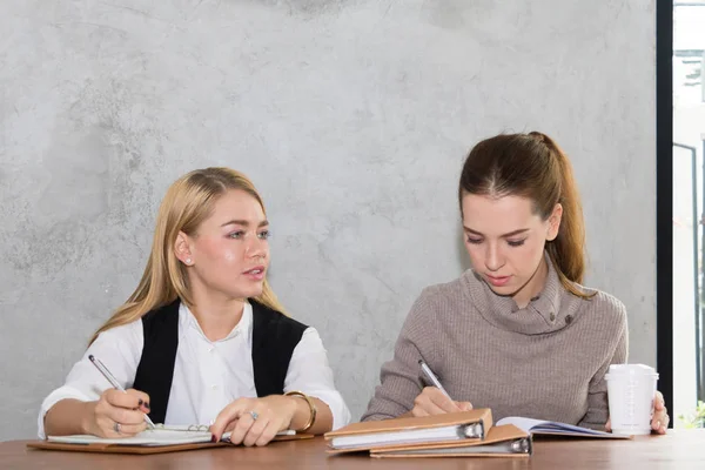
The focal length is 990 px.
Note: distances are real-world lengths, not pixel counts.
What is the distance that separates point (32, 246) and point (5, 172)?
218 millimetres

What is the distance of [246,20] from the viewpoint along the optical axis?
2.81 meters

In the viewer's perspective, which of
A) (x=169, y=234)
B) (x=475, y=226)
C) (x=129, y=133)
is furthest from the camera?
(x=129, y=133)

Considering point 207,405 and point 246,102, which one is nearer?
point 207,405

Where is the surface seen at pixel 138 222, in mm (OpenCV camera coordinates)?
(-600, -35, 2768)

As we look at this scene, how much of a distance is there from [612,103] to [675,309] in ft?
2.43

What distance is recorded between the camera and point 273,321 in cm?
228

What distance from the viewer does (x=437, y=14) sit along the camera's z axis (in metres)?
2.87

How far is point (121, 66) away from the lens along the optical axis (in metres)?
2.77

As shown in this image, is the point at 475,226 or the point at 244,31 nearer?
the point at 475,226

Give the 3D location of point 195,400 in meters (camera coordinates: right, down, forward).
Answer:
(-0.35, 0.37, 2.20)

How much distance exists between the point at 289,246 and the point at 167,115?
50cm

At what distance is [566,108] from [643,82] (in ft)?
0.81

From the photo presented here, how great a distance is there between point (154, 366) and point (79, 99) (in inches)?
37.6

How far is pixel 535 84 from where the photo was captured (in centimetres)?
289

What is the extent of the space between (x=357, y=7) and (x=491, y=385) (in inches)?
49.6

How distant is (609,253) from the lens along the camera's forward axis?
291 cm

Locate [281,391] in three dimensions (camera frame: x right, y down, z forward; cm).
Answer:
(-16, 35, 221)

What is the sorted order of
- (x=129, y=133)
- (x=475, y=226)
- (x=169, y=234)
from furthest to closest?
(x=129, y=133) → (x=169, y=234) → (x=475, y=226)

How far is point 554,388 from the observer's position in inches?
81.0

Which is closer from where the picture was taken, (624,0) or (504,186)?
(504,186)

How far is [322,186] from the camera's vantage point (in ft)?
9.27

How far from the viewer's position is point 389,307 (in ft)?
9.30
